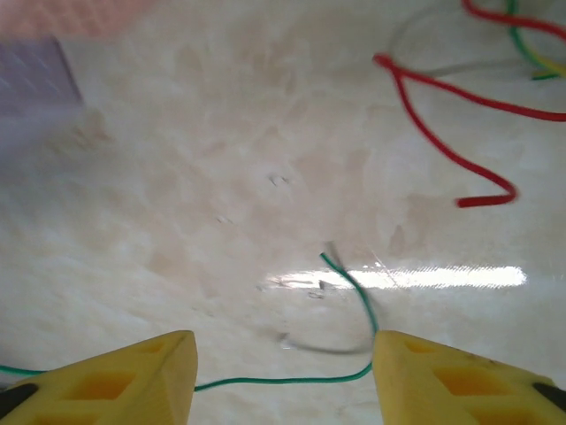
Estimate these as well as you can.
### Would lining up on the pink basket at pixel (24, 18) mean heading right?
No.

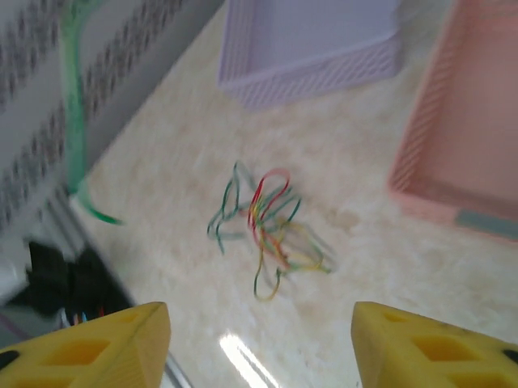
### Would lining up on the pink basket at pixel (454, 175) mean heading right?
Yes.

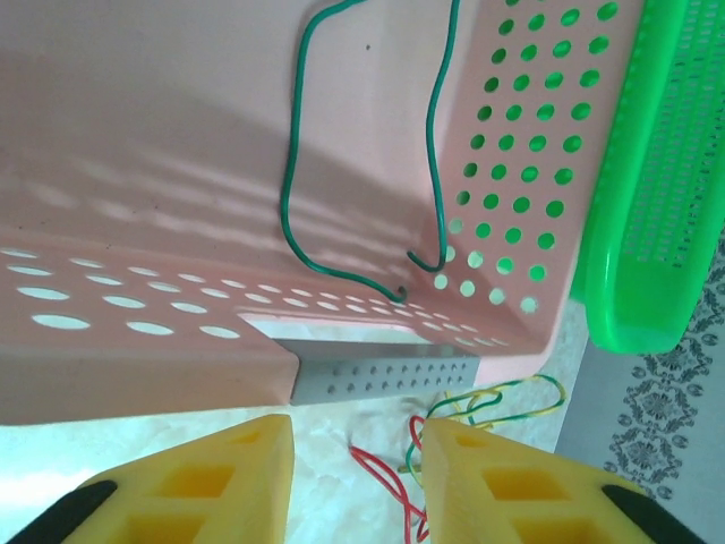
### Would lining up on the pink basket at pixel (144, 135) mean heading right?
No.

